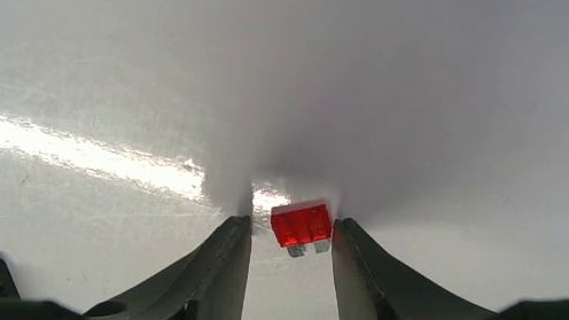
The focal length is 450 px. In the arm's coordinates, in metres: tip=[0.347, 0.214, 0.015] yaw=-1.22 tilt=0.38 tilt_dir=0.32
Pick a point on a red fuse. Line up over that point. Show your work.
Red fuse: pixel (302, 225)
Going straight down, the gripper lands at: (282, 226)
Gap right in the picture ≈ 0.006 m
Gap up in the picture ≈ 0.000 m
Picture right, in the arm's axes = (cos(yaw), sin(yaw)) = (cos(-1.22), sin(-1.22)) = (0.344, -0.939)
Picture up, in the arm's axes = (-sin(yaw), cos(yaw)) = (0.939, 0.344)
Move = gap right * picture right + gap up * picture up = 0.006 * (0.344, -0.939) + 0.000 * (0.939, 0.344) = (0.002, -0.006) m
Goal = tip + move = (0.347, 0.214) + (0.002, -0.006) = (0.349, 0.208) m
Length of the move = sqrt(0.002^2 + (-0.006)^2) = 0.006 m
Lined up already (within 0.02 m)? 0.006 < 0.02, so yes
